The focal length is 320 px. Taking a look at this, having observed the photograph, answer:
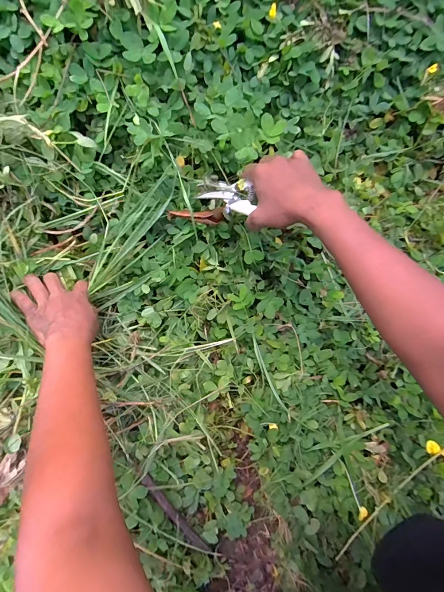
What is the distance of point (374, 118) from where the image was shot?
1.946 ft

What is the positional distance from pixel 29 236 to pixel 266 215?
1.117ft

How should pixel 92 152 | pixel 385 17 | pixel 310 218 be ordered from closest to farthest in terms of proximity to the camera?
pixel 310 218 → pixel 92 152 → pixel 385 17

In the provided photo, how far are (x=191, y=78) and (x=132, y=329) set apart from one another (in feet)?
1.26

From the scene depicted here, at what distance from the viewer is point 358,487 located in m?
0.44

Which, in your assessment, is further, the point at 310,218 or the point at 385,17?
the point at 385,17

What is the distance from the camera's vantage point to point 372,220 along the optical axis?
56.7cm

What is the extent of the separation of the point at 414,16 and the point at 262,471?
763mm

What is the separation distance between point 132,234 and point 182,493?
0.38m

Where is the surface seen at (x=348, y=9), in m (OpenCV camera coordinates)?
(0.207, -0.471, 0.524)

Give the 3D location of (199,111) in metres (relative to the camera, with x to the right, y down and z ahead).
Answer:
(-0.033, -0.265, 0.457)

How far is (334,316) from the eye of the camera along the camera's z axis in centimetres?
50.3

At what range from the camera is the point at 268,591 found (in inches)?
17.53

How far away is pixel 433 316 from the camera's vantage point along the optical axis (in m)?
0.28

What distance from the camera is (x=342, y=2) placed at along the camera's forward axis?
0.51 meters

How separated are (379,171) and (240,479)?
605 millimetres

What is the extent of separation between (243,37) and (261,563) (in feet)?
2.58

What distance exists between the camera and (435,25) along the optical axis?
0.53m

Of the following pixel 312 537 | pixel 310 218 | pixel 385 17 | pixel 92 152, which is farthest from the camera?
pixel 385 17

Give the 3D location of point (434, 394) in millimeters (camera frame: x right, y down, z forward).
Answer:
(192, 89, 288)

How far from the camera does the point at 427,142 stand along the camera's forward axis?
56.7 cm

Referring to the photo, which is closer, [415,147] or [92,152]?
[92,152]

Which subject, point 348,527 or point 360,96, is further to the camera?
point 360,96
